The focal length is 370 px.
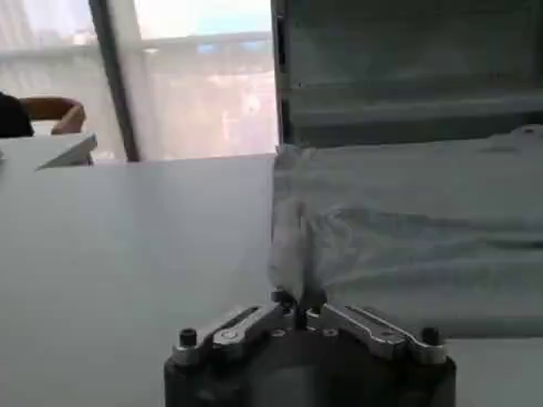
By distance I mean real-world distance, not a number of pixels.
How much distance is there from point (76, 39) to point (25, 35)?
215mm

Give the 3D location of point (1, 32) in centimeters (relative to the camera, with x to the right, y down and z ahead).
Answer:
(-112.7, -71.3, 153.4)

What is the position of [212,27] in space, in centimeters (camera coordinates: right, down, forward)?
(-23.5, -70.7, 146.9)

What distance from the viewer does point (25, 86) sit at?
5.359ft

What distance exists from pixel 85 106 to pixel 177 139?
0.435 metres

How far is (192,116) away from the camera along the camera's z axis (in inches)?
64.77

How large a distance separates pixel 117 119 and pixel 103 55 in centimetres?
27.3

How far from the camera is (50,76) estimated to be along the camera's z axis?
5.284 ft

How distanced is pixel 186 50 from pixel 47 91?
67.7cm

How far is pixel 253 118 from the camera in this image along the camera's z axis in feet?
5.352

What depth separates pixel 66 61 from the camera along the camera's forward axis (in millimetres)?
1578

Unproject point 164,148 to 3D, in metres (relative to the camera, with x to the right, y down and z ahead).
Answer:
(-0.505, -0.257, 1.729)

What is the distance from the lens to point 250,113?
162.1 centimetres

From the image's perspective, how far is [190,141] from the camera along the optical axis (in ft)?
5.584

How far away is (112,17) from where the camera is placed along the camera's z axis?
4.864 feet

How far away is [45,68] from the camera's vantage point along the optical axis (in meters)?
1.594

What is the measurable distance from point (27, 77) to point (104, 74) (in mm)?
352

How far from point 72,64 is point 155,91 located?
0.370 meters
